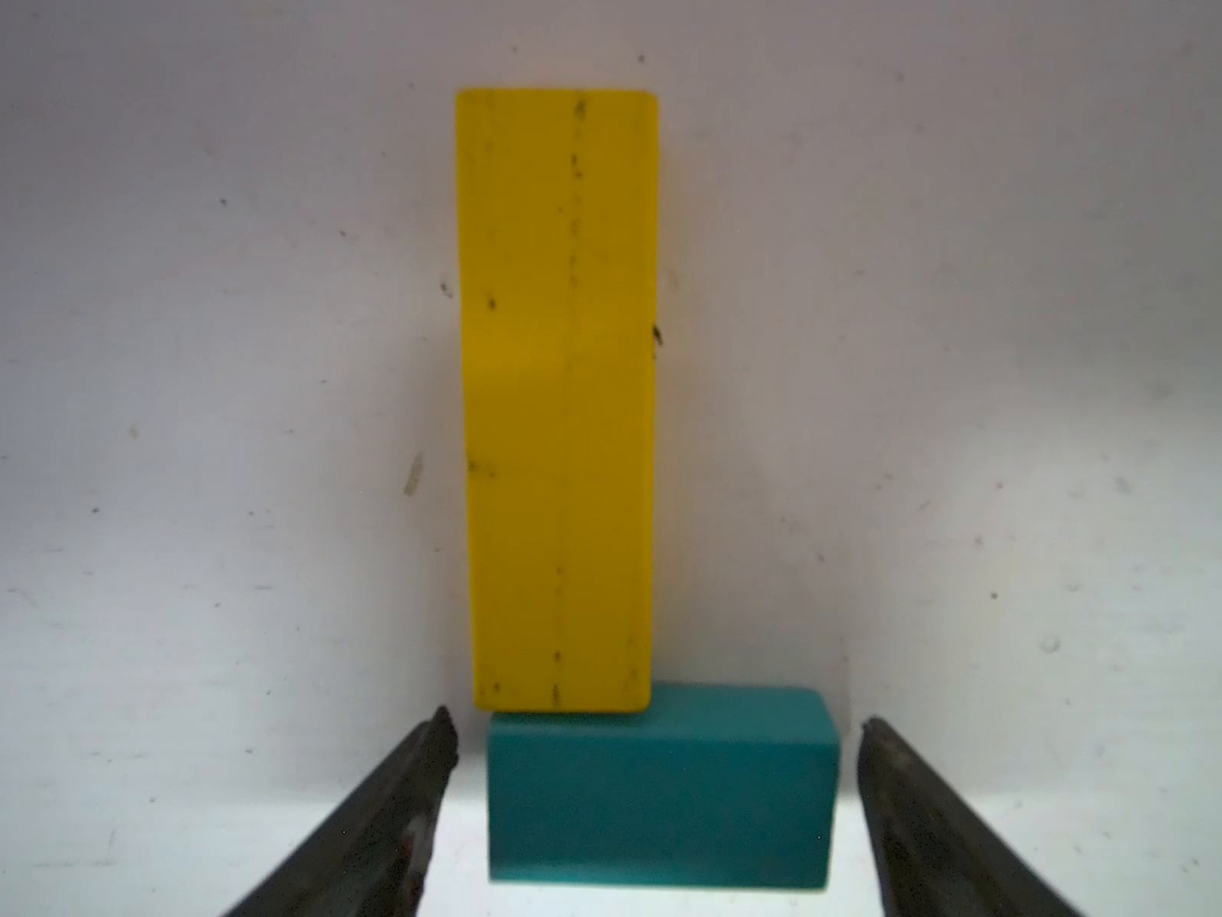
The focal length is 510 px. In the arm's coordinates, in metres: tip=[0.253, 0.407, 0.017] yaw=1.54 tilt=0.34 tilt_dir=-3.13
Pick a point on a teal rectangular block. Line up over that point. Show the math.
Teal rectangular block: at (658, 785)
Spot straight below the gripper: (644, 748)
Gap right in the picture: about 0.003 m
Gap up in the picture: about 0.000 m
Picture right, in the arm's axes = (cos(yaw), sin(yaw)) = (cos(1.54), sin(1.54)) = (0.031, 1.000)
Picture up, in the arm's axes = (-sin(yaw), cos(yaw)) = (-1.000, 0.031)
Move = gap right * picture right + gap up * picture up = 0.003 * (0.031, 1.000) + 0.000 * (-1.000, 0.031) = (0.000, 0.003) m
New position = tip + move = (0.253, 0.407) + (0.000, 0.003) = (0.253, 0.410) m
Distance to move = sqrt(0.000^2 + 0.003^2) = 0.003 m
Lined up already (within 0.02 m)? 0.003 < 0.02, so yes
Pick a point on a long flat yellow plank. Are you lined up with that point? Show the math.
Long flat yellow plank: at (560, 396)
Spot straight below the gripper: (644, 748)
Gap right in the picture: about -0.013 m
Gap up in the picture: about 0.061 m
Picture right, in the arm's axes = (cos(yaw), sin(yaw)) = (cos(1.54), sin(1.54)) = (0.031, 1.000)
Picture up, in the arm's axes = (-sin(yaw), cos(yaw)) = (-1.000, 0.031)
Move = gap right * picture right + gap up * picture up = -0.013 * (0.031, 1.000) + 0.061 * (-1.000, 0.031) = (-0.061, -0.011) m
New position = tip + move = (0.253, 0.407) + (-0.061, -0.011) = (0.192, 0.396) m
Distance to move = sqrt((-0.061)^2 + (-0.011)^2) = 0.062 m
Lined up (within 0.02 m)? 0.062 >= 0.02, so no
